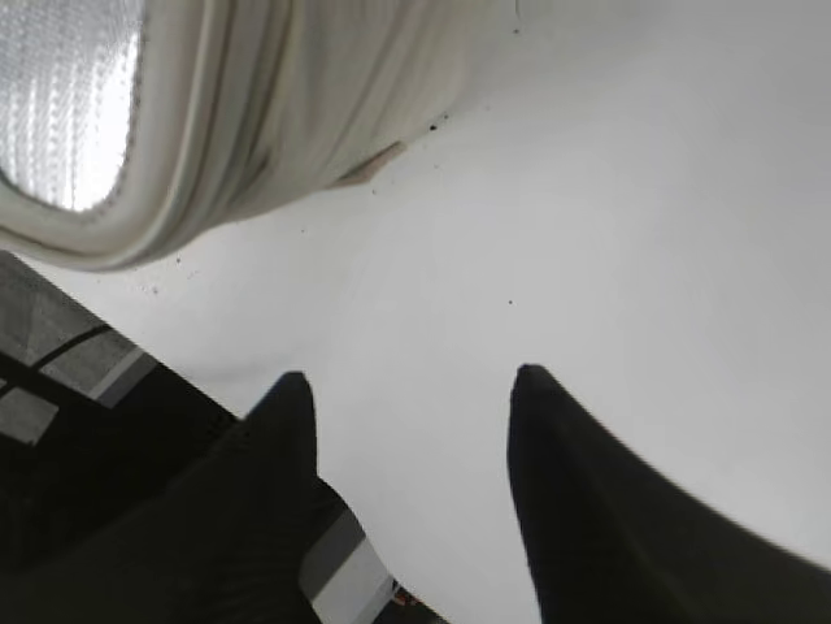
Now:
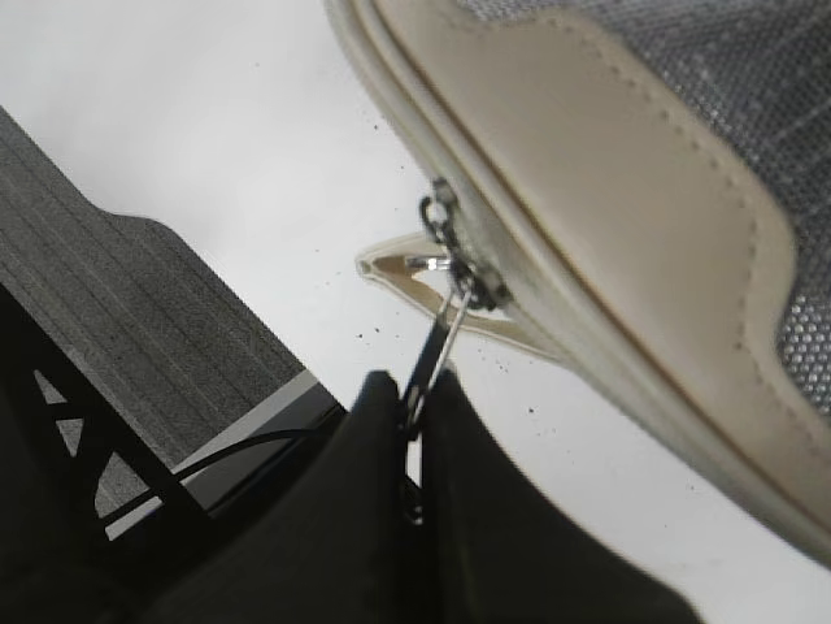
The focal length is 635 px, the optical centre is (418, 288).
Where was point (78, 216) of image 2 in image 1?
out of view
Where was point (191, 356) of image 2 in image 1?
hidden
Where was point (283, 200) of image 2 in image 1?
out of view
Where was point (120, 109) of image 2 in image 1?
out of view
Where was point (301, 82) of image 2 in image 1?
out of view
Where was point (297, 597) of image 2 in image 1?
on the gripper
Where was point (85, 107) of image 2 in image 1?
out of view
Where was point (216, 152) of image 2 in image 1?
out of view
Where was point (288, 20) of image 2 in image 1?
out of view
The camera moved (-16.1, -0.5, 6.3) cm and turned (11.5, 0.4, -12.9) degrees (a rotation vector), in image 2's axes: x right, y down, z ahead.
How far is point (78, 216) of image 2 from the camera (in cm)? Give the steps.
In image 1: out of view, so can't triangulate
Estimated depth ≈ 140.3 cm
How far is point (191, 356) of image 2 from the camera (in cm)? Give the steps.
In image 1: hidden, so can't triangulate
Estimated depth ≈ 128.8 cm
